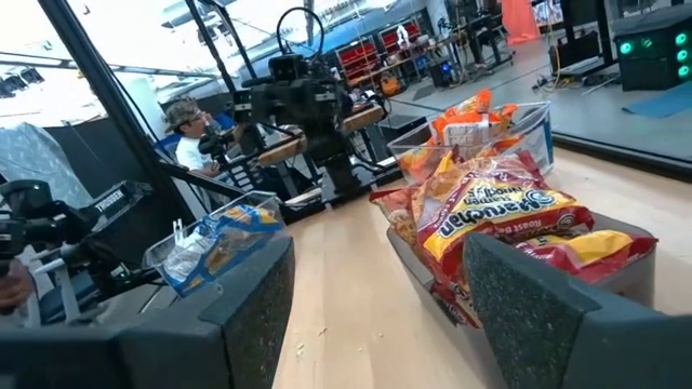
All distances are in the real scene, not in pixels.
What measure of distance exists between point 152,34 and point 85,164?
1901 mm

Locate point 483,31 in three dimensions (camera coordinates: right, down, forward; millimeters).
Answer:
(2170, -2527, 5476)

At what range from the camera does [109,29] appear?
4.201 metres

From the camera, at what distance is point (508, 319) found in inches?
3.23

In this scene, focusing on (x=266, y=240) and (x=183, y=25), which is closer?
(x=266, y=240)

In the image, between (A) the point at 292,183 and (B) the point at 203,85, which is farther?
(B) the point at 203,85

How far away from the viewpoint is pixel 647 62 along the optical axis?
9.182 ft

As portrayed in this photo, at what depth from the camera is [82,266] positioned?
2.656ft

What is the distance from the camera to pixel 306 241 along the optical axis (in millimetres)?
658

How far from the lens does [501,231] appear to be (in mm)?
258

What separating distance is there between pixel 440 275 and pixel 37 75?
5.010 m

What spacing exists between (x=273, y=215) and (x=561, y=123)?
120.93 inches

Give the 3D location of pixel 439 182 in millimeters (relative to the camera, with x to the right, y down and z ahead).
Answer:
(88, -10, 330)

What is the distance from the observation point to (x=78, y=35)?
0.631m

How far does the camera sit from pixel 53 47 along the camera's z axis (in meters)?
3.793

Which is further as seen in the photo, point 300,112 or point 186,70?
point 186,70

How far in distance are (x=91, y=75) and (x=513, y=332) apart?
0.809 meters

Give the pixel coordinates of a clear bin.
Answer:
(537, 128)
